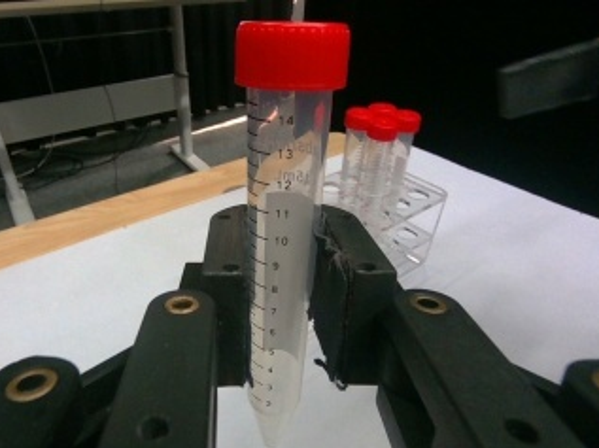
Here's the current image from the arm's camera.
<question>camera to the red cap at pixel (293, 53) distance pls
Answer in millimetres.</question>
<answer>64</answer>
